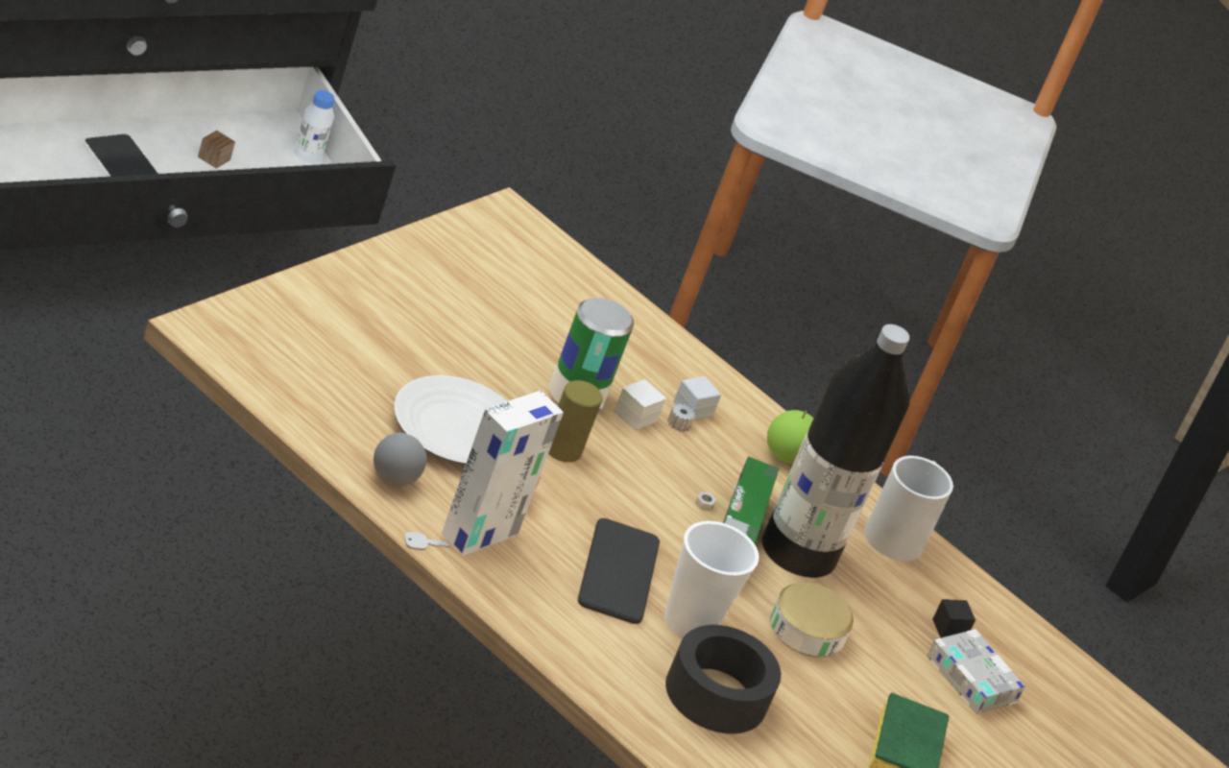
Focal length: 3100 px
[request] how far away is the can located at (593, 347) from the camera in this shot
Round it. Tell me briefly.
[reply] About 3.4 m from the camera.
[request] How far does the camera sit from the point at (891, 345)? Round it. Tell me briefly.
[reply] About 3.2 m from the camera.
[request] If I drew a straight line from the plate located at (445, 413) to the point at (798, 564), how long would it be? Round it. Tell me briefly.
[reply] ~0.4 m
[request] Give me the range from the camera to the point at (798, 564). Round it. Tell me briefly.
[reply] About 3.4 m from the camera.
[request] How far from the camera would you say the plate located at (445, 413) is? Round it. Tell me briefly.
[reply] Depth: 3.4 m.
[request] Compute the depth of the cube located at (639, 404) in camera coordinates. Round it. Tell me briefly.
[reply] Somewhere near 3.5 m.
